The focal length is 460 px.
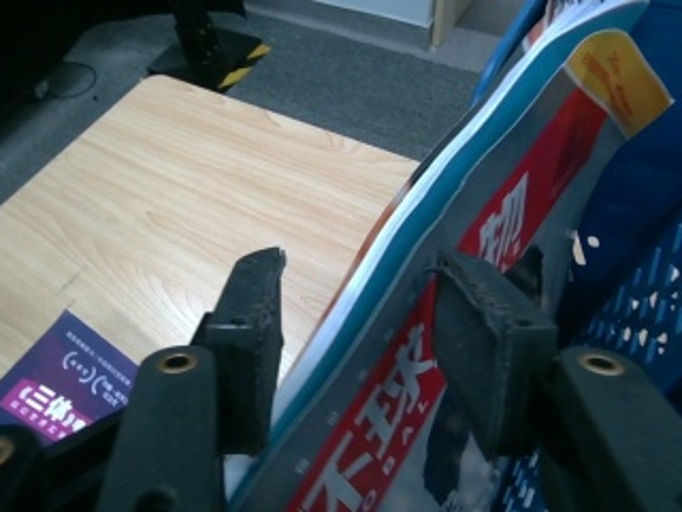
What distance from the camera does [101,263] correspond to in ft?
1.433

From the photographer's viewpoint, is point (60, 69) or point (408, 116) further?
point (60, 69)

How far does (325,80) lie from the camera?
1493 millimetres

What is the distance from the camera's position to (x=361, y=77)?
1.479 metres

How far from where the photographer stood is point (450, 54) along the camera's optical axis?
1499 millimetres

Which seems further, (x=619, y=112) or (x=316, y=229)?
(x=316, y=229)

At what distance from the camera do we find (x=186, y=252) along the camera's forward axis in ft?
1.433

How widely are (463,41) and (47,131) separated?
4.575 ft

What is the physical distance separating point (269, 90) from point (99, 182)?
109.5 cm

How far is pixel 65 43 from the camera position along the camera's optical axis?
1486mm

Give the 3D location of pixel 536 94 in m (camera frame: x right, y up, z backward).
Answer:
(0.056, 0.046, -0.136)

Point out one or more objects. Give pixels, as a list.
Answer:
- magazine (388,400)

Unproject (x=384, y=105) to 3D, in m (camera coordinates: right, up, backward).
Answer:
(0.130, 0.453, -1.401)

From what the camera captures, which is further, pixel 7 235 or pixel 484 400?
pixel 7 235

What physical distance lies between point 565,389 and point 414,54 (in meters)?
1.611

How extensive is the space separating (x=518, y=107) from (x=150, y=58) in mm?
1796

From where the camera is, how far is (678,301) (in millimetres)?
170

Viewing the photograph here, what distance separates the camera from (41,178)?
0.504 meters
